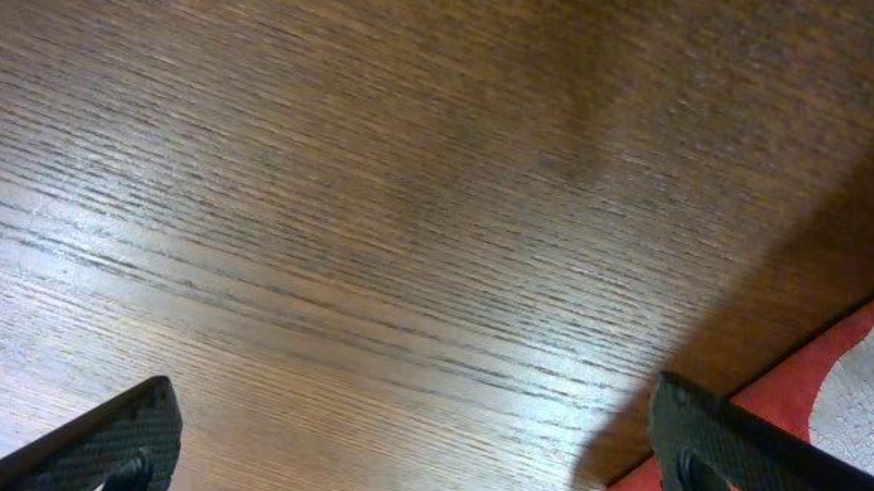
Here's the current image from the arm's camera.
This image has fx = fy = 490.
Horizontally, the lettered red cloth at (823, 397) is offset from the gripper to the right.
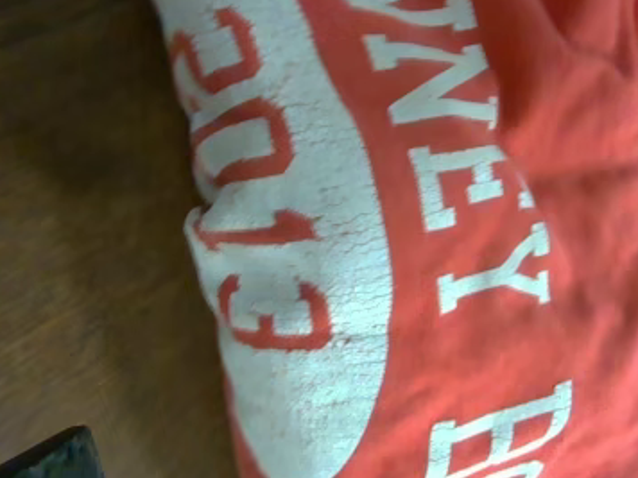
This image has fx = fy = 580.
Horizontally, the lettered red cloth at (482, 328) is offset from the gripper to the right.
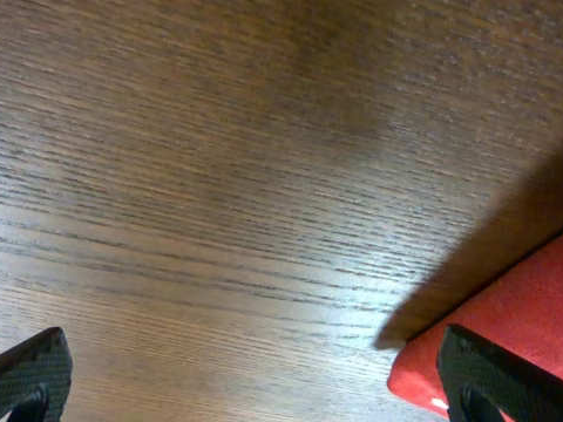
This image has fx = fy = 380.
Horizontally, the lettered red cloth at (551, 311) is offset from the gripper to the right.
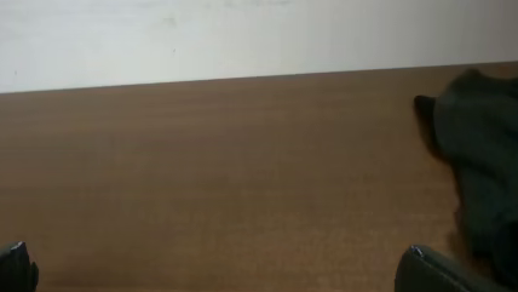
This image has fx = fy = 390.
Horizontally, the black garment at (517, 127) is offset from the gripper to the right.
